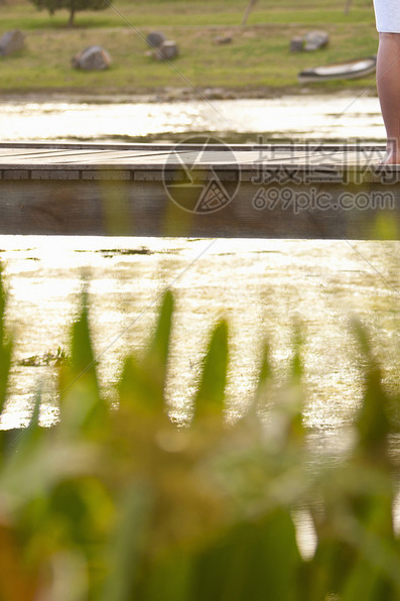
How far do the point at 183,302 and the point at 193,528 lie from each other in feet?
30.2

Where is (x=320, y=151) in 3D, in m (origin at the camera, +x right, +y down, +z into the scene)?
(0.49, -0.60, 5.52)

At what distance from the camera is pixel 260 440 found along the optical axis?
32.6 inches

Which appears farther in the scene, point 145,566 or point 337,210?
point 337,210

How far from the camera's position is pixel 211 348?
1152mm

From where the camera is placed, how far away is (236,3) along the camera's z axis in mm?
45024

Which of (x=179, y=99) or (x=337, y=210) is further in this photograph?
(x=179, y=99)

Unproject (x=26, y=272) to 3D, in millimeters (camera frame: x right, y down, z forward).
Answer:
(-1366, -223, 10991)

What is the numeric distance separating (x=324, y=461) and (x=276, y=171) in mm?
4076

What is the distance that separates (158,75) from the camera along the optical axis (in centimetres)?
3199

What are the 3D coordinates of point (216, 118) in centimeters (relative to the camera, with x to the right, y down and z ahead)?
(27, -309, 2331)

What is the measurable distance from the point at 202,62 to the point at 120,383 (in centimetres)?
3343

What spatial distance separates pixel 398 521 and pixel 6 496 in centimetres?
39

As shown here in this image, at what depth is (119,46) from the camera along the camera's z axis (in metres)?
35.4

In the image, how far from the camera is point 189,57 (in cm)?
3448

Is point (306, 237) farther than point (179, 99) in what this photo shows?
No

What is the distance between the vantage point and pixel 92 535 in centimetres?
93

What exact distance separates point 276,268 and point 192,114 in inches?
612

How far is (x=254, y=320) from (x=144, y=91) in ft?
73.4

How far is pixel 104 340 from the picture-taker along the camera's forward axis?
7.48 meters

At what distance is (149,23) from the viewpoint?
39.2 m

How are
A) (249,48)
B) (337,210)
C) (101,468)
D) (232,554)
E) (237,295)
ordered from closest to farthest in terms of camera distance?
(101,468), (232,554), (337,210), (237,295), (249,48)

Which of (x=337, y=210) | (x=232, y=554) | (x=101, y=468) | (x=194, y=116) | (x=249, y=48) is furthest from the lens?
(x=249, y=48)
